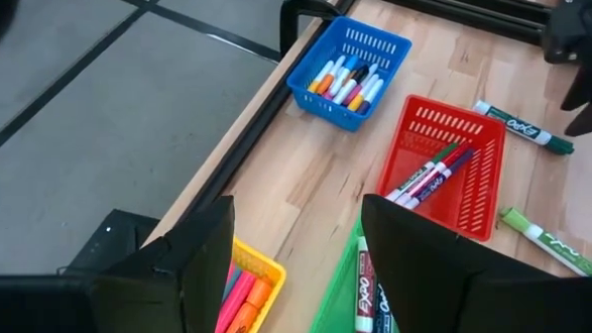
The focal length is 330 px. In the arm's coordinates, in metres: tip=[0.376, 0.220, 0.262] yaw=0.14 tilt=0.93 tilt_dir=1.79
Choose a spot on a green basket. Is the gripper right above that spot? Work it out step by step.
Green basket: pixel (335, 316)
Where the gripper would land: (310, 315)
Offset right in the image ≈ 0.025 m
Offset up in the image ≈ -0.002 m
Image right, in the arm's axes = (cos(yaw), sin(yaw)) = (cos(0.14), sin(0.14)) = (0.990, 0.140)
Image up, in the arm's axes = (-sin(yaw), cos(yaw)) = (-0.140, 0.990)
Move = offset right · image right + offset up · image up = 0.025 · (0.990, 0.140) + (-0.002) · (-0.140, 0.990) = (0.025, 0.002) m
Goal = tip + move = (0.376, 0.220) + (0.025, 0.002) = (0.401, 0.222) m
Length of the move = √(0.025² + 0.002²) = 0.025 m
Lined up (within 0.02 m)? 0.025 ≥ 0.02, so no
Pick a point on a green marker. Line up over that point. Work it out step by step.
Green marker: pixel (542, 237)
Where the gripper would land: (310, 315)
Offset right in the image ≈ 0.253 m
Offset up in the image ≈ 0.070 m
Image right, in the arm's axes = (cos(yaw), sin(yaw)) = (cos(0.14), sin(0.14)) = (0.990, 0.140)
Image up, in the arm's axes = (-sin(yaw), cos(yaw)) = (-0.140, 0.990)
Move = offset right · image right + offset up · image up = 0.253 · (0.990, 0.140) + 0.070 · (-0.140, 0.990) = (0.241, 0.105) m
Goal = tip + move = (0.376, 0.220) + (0.241, 0.105) = (0.617, 0.325) m
Length of the move = √(0.241² + 0.105²) = 0.263 m
Lined up before moving (within 0.02 m)? 0.263 ≥ 0.02, so no
